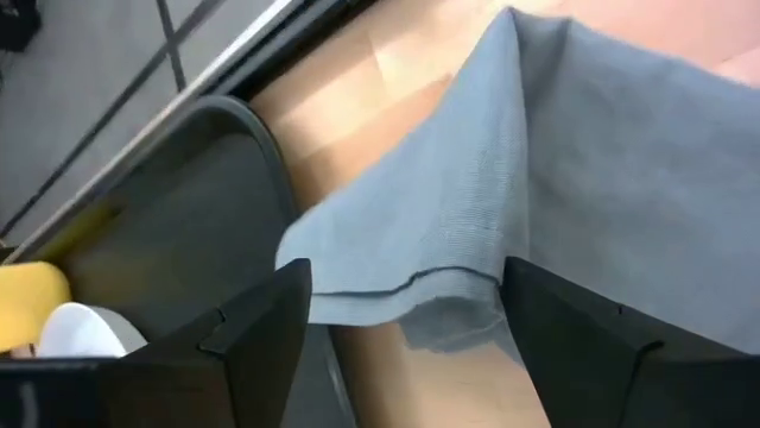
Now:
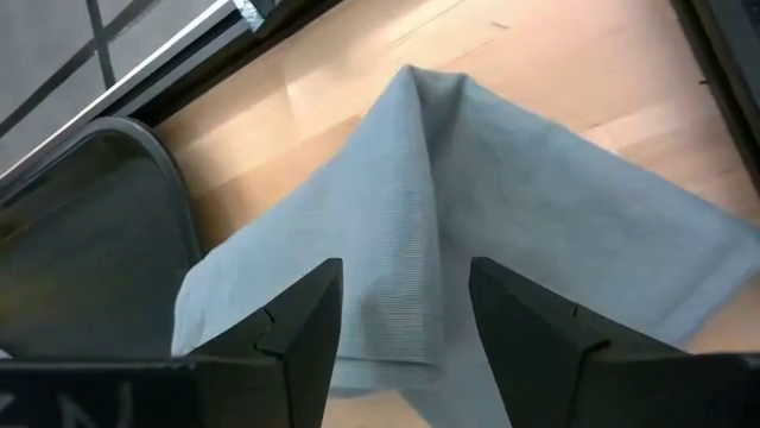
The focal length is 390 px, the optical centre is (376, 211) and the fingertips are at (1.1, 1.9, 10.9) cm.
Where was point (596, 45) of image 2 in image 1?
out of view
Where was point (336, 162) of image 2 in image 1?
[430, 120]
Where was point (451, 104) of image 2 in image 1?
[554, 49]
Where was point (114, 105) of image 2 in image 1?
[212, 85]
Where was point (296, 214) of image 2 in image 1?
[387, 174]
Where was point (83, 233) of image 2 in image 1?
[185, 208]
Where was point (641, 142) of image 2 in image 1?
out of view
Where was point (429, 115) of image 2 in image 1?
[528, 64]
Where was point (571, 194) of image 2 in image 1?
[693, 135]
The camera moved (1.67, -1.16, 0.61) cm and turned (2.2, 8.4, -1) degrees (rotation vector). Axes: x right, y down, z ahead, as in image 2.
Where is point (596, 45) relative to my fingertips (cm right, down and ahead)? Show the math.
Match in image 1: out of view, so can't triangulate
Depth ≈ 13.4 cm
Right of the camera ≈ 7.7 cm
Down from the camera ≈ -5.8 cm
From the fingertips = (right, down, depth) - fingertips = (7.7, -5.8, 13.4) - (1.1, 1.9, 10.9) = (6.6, -7.7, 2.5) cm
Between the fingers? no
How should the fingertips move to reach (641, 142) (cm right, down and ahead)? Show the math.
Match in image 1: out of view, so can't triangulate
Depth ≈ 12.8 cm
Right of the camera = (x - centre x) · depth / focal length = (641 - 376) · 12.8 / 390 = 8.7 cm
Down from the camera = (y - centre y) · depth / focal length = (142 - 211) · 12.8 / 390 = -2.3 cm
From the fingertips = (right, down, depth) - fingertips = (8.7, -2.3, 12.8) - (1.1, 1.9, 10.9) = (7.6, -4.2, 1.9) cm
Between the fingers? no
